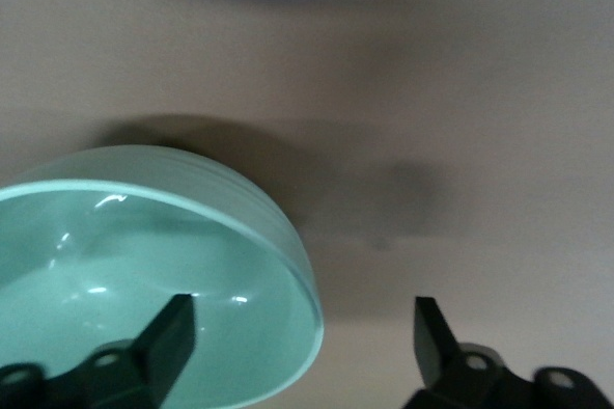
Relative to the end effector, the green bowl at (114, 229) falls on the left.
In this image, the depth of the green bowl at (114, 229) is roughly 18.5 cm.
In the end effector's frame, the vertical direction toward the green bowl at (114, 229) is up.
